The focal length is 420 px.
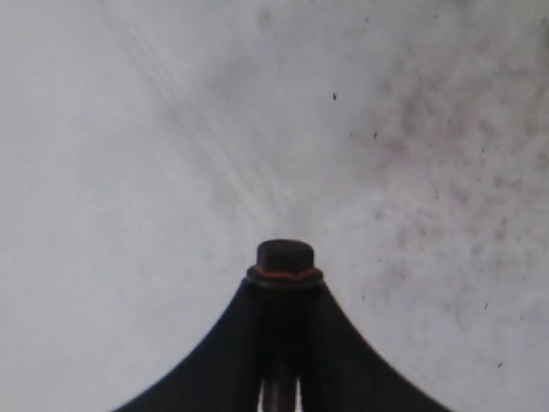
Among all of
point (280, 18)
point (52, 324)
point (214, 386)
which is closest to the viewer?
point (214, 386)

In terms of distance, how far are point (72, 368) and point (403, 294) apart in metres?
0.233

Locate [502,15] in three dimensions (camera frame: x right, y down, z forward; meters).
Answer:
(0.128, -0.098, 0.242)

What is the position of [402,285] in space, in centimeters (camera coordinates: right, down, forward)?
(8.3, 6.4, 27.7)

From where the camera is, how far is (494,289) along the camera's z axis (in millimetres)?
275

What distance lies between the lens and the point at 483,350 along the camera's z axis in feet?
0.926

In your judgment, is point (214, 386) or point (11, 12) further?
point (11, 12)

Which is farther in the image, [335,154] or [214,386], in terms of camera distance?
[335,154]

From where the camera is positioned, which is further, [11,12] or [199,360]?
[11,12]

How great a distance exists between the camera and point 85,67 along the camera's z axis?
10.22 inches

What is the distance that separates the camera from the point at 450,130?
0.844ft

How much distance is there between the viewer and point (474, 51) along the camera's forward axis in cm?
24.7

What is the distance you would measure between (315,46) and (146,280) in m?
0.185

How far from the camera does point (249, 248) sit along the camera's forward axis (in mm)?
277

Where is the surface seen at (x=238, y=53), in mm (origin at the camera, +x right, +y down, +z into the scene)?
(-22, -80, 253)

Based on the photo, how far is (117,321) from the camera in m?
0.291

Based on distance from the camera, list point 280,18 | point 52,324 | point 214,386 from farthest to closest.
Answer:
point 52,324, point 280,18, point 214,386

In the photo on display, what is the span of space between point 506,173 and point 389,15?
11.9 centimetres

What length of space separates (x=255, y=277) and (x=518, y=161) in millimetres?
216

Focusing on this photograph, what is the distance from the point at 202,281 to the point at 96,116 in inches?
4.95

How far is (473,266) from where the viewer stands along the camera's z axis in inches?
10.74

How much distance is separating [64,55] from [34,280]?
0.150 meters

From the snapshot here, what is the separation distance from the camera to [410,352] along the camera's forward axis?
0.285 meters
